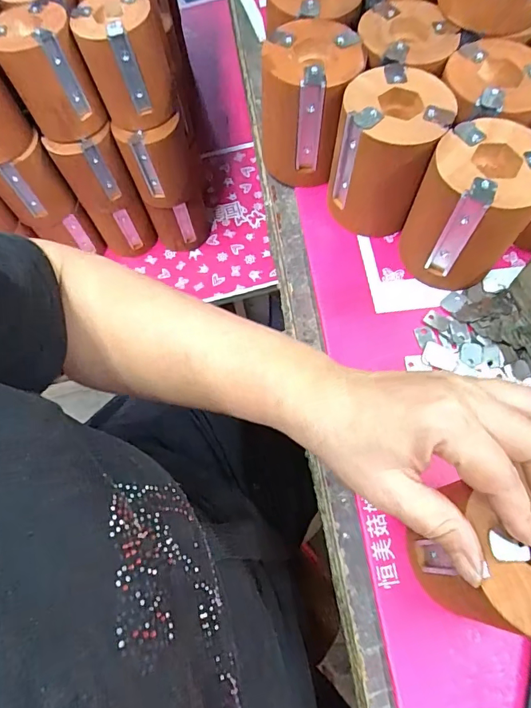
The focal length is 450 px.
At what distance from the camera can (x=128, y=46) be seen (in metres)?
0.43

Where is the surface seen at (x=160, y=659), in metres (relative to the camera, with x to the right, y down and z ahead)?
(-0.031, 0.091, 0.135)

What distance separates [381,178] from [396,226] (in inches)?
2.08

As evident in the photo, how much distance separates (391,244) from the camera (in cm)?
39.5

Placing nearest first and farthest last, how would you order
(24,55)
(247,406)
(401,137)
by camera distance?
(247,406) → (401,137) → (24,55)

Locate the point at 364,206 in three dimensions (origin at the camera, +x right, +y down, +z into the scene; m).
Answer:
(0.082, -0.122, 0.375)

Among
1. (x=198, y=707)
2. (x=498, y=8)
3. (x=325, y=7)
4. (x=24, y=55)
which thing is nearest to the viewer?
(x=198, y=707)

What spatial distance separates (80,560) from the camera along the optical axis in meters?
0.13

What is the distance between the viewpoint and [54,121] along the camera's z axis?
1.596ft

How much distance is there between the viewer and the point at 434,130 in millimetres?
316

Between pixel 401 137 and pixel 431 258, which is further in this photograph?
pixel 431 258

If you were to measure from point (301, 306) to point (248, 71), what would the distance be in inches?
12.30

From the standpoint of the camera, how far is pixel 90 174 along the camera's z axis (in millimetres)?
543

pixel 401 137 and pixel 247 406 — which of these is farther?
pixel 401 137

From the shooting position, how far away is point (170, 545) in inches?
6.61

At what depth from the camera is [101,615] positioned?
0.12m

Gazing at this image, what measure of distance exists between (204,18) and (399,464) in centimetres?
109.0

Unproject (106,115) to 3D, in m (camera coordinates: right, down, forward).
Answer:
(-0.181, -0.270, 0.514)

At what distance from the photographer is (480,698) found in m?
0.26

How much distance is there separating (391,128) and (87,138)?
0.35 metres

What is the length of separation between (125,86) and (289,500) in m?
0.47

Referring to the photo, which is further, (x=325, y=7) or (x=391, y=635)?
(x=325, y=7)

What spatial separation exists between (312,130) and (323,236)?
8.6 cm
